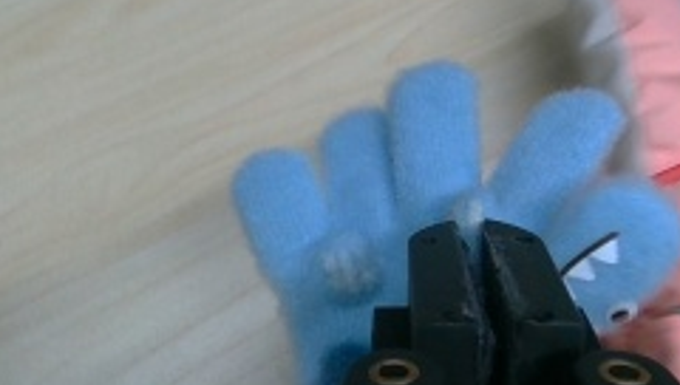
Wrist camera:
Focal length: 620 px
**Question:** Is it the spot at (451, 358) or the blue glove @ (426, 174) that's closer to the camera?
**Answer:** The spot at (451, 358), it seems.

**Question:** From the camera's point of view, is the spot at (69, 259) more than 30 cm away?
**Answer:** no

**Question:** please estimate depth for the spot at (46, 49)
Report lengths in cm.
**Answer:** It's about 23.4 cm away.

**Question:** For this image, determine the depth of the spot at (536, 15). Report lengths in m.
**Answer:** 0.227 m, roughly.

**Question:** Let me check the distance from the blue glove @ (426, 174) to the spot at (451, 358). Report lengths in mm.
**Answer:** About 73 mm apart.

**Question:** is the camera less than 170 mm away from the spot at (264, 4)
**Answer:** no

